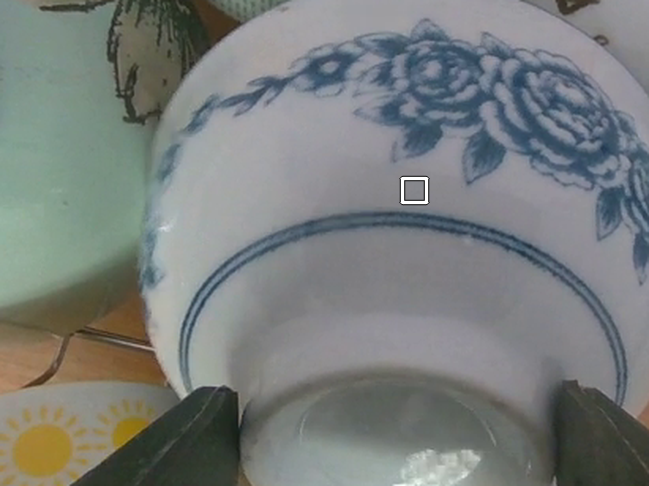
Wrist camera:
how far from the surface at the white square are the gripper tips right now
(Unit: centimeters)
approximately 3.6 centimeters

